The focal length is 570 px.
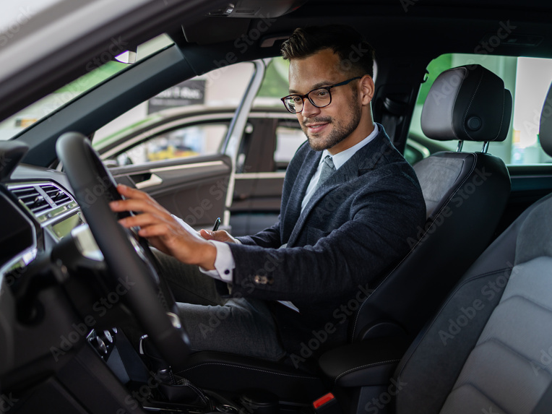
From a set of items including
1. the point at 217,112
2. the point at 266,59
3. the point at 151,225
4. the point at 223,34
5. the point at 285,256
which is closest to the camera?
the point at 151,225

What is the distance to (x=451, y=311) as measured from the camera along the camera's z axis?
138cm

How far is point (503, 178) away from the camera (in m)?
1.73

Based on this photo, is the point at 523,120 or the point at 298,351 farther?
the point at 523,120

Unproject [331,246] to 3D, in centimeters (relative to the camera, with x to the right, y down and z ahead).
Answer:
(13, 9, 137)

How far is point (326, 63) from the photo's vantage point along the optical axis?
1.68m

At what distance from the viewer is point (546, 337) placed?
1178mm

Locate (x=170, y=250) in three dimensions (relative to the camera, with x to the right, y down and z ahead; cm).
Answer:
(-19, 8, 103)

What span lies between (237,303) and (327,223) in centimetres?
38

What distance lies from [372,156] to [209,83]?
11.2 ft

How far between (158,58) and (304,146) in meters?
0.62

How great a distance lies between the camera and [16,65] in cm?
62

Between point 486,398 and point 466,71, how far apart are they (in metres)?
1.00

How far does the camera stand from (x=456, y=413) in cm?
132

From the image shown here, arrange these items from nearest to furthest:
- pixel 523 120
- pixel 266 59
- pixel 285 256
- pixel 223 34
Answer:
1. pixel 285 256
2. pixel 223 34
3. pixel 266 59
4. pixel 523 120

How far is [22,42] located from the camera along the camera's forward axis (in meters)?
0.63

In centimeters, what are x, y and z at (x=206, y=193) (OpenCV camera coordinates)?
(-38, -7, 306)

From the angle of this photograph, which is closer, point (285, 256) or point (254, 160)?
point (285, 256)

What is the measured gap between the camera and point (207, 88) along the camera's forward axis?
222 inches

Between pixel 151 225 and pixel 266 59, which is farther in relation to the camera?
pixel 266 59

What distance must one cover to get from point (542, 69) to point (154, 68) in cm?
265

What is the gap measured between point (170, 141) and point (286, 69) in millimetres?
3453

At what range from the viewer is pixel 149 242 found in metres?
1.18
